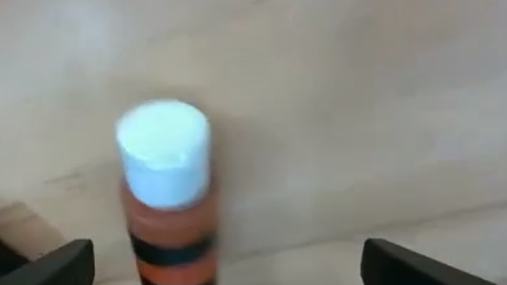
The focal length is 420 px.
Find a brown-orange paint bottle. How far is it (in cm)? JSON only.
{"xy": [164, 130], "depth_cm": 12.7}
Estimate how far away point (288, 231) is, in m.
0.178
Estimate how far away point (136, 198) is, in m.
0.141
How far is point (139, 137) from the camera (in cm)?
12.6
